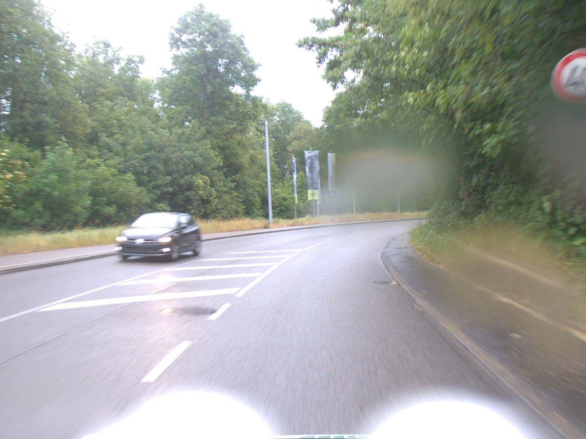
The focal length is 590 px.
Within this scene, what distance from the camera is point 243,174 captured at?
2249 inches

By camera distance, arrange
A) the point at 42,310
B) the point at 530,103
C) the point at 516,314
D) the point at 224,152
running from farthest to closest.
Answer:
the point at 224,152
the point at 530,103
the point at 42,310
the point at 516,314

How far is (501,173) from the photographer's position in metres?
13.6

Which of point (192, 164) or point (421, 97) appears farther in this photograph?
point (192, 164)

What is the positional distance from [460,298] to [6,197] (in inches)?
991

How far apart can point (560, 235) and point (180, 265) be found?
1025 cm

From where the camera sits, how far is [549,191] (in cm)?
1105

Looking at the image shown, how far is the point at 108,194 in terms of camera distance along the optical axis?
34.4m

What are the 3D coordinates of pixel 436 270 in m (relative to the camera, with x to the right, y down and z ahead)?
(3.55, 1.21, 14.52)

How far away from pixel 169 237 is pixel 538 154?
38.8ft

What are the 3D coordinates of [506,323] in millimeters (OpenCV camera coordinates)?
(2770, 1292, 7576)

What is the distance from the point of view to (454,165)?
19224 mm

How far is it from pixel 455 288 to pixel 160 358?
21.8 ft

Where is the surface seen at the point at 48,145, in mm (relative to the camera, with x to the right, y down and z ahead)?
(-15105, -4359, 37183)

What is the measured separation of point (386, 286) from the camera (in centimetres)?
1270

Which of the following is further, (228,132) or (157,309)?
(228,132)

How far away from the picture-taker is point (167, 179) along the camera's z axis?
40.2 metres

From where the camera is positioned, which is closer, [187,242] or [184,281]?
[184,281]

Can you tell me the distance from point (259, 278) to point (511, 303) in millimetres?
6487

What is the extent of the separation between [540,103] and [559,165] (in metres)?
2.91

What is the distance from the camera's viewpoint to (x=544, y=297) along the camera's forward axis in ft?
27.8

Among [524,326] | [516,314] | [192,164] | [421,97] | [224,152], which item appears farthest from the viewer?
[224,152]

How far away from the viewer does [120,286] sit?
11.9 m
